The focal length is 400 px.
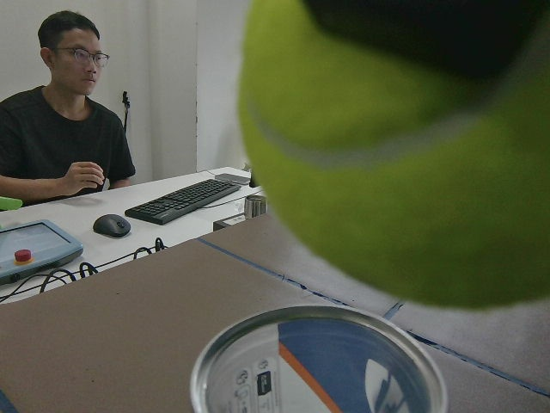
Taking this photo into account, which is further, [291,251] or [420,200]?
[291,251]

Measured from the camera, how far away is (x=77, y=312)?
540 mm

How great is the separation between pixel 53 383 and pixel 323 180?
0.439 metres

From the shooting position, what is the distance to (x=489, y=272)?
9.9 centimetres

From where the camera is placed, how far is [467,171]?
8.8 cm

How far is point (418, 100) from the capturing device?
90 mm

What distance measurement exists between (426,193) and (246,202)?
3.017 feet

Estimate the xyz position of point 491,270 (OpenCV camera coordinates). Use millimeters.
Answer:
(53, 15, 98)

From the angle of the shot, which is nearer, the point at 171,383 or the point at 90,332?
the point at 171,383

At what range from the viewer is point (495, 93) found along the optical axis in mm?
81

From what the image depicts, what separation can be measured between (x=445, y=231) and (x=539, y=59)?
4.1 cm

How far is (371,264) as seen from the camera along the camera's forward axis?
0.376 ft

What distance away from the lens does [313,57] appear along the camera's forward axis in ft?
0.341

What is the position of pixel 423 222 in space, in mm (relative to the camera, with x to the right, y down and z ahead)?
(36, 3, 99)

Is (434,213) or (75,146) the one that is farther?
(75,146)

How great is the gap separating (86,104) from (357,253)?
4.629 feet

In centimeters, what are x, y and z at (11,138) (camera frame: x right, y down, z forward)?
(-78.2, -20.7, 118.0)

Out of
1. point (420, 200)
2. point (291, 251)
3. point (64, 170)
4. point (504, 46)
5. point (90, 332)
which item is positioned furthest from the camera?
point (64, 170)

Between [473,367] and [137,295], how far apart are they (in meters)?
0.462

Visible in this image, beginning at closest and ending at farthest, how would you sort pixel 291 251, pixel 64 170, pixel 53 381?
pixel 53 381 < pixel 291 251 < pixel 64 170

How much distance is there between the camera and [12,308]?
0.538 m

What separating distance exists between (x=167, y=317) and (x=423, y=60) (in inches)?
20.61

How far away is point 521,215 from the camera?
0.287 feet
